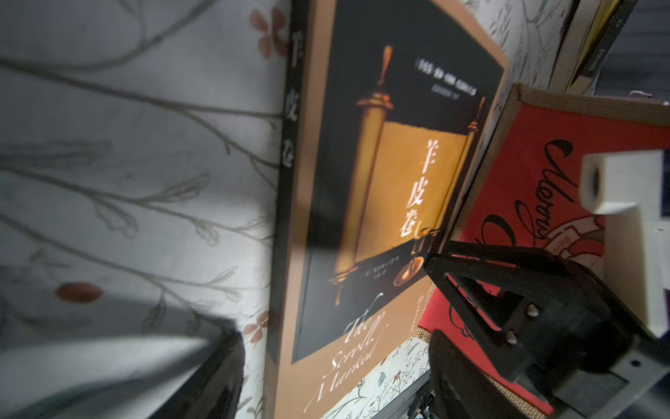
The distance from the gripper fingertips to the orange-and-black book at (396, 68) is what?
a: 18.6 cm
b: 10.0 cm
b

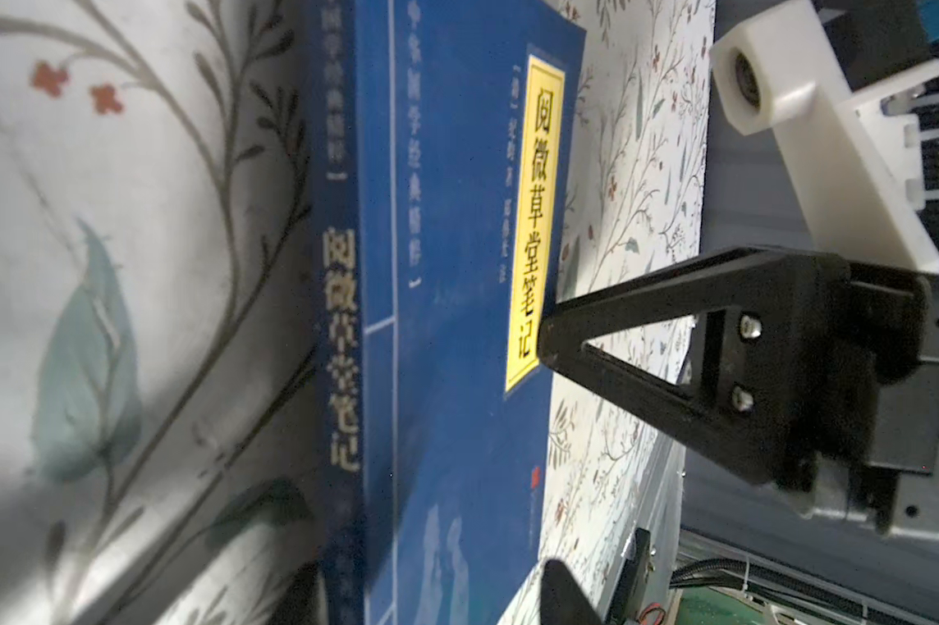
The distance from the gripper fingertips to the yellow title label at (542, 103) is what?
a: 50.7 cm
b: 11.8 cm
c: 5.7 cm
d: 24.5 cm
b

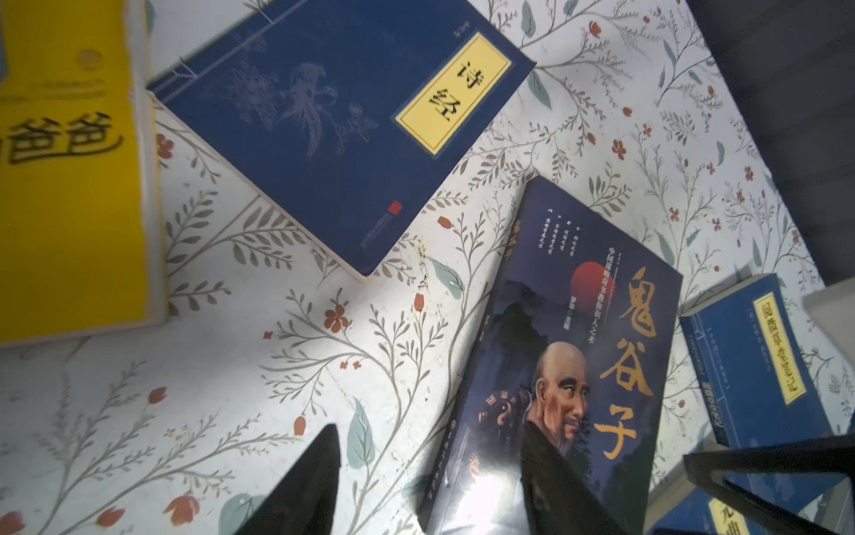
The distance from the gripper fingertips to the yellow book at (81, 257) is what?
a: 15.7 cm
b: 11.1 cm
a

